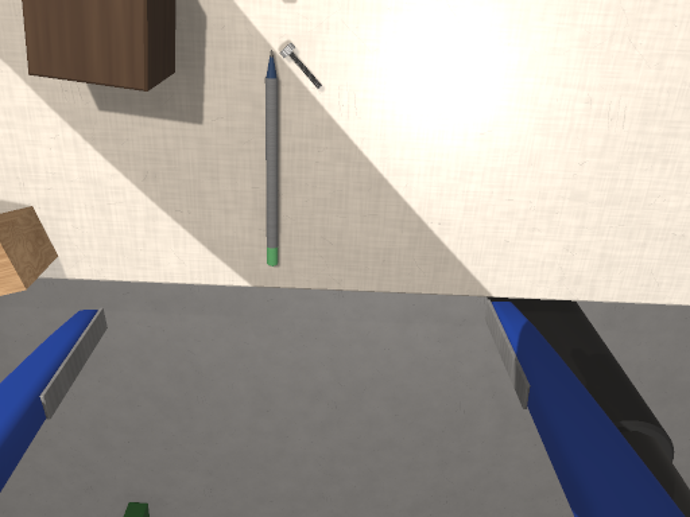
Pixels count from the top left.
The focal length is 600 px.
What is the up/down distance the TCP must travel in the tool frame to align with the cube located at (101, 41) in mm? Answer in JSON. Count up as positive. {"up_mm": 36}
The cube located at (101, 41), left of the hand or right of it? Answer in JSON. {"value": "left"}
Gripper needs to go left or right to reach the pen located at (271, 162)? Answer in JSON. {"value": "left"}
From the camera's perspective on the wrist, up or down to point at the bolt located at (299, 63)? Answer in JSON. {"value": "up"}
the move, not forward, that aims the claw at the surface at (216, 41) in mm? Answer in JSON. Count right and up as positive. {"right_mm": -62, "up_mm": 30}
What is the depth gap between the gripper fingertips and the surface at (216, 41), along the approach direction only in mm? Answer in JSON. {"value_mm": 265}
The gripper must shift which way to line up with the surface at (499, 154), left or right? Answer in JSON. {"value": "right"}
